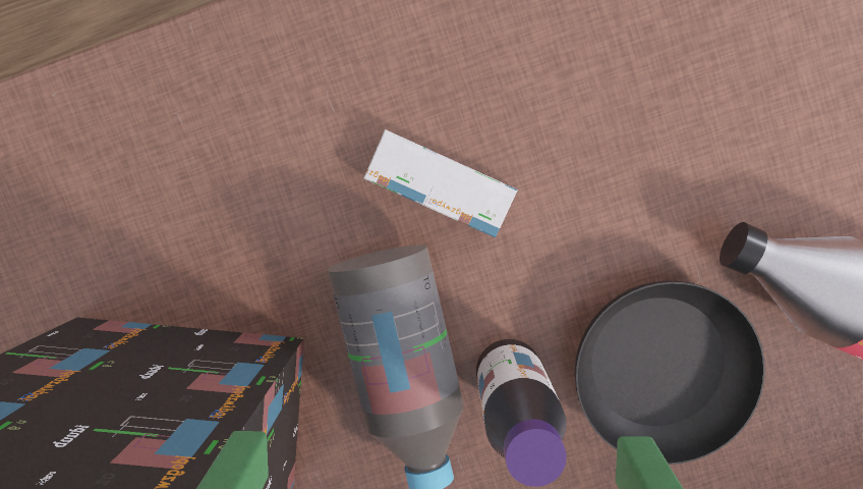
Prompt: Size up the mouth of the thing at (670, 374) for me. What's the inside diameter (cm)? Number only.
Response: 11.8

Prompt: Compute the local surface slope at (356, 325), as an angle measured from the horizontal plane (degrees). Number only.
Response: 36

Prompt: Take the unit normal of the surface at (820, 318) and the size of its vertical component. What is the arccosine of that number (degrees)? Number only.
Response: 48

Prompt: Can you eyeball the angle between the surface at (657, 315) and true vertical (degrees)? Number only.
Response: 90

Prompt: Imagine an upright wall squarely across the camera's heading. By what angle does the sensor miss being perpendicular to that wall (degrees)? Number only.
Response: 8

